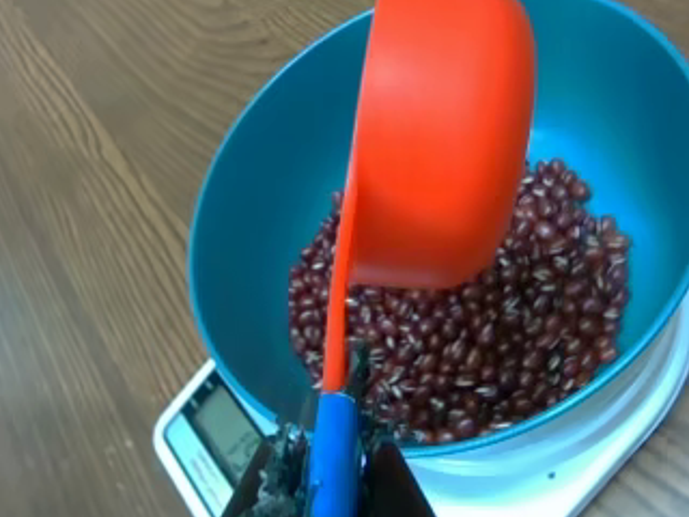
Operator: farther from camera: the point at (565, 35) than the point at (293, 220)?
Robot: nope
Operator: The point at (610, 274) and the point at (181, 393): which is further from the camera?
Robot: the point at (181, 393)
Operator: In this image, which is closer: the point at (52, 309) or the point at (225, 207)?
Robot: the point at (225, 207)
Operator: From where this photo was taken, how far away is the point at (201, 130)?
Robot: 0.433 metres
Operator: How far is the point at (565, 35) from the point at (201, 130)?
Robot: 0.256 metres
